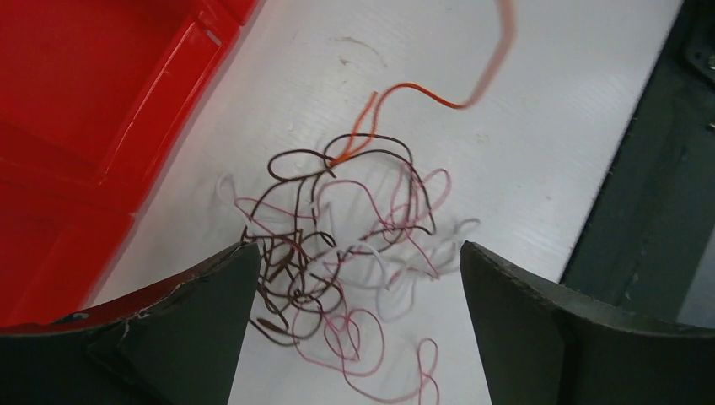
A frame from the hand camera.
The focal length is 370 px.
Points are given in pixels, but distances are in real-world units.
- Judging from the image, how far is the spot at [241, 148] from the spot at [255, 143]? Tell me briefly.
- Looks like 9 millimeters.
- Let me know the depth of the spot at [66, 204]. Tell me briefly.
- Around 165 millimeters.
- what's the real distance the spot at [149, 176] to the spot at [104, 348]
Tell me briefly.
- Looks like 156 millimeters.
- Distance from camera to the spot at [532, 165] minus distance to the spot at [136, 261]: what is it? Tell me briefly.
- About 63 millimeters.
